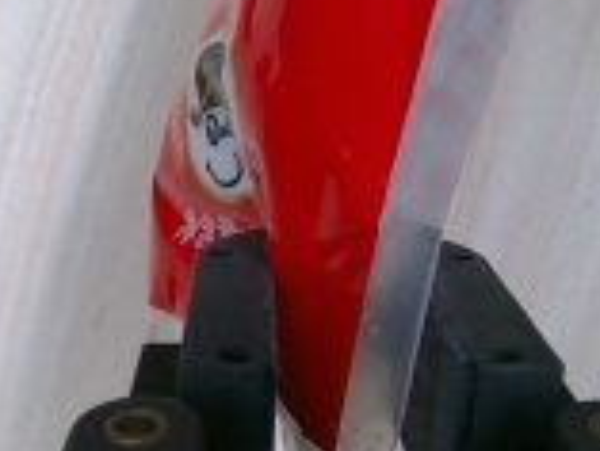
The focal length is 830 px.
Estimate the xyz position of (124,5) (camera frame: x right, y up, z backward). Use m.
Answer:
(-0.059, 0.073, -0.285)

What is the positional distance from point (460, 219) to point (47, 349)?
0.458 ft

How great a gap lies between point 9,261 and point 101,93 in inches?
2.49

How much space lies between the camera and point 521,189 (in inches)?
10.88

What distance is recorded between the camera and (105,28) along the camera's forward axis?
28.3cm

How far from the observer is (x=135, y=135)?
276 mm

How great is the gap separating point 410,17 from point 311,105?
0.59 inches

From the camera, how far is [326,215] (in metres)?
0.091

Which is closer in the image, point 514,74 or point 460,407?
point 460,407

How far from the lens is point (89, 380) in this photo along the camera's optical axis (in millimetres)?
259

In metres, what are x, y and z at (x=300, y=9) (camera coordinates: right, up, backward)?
(0.000, 0.023, -0.091)

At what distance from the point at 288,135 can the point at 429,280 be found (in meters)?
0.023

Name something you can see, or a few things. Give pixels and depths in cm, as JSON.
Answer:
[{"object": "bag", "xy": [330, 135], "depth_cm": 9.0}]

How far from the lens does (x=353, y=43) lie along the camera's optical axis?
8.6 centimetres

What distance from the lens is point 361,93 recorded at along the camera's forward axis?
0.283ft

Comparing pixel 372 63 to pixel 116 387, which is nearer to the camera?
pixel 372 63

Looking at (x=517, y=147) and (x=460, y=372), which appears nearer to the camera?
(x=460, y=372)

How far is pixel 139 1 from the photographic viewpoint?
11.25 inches
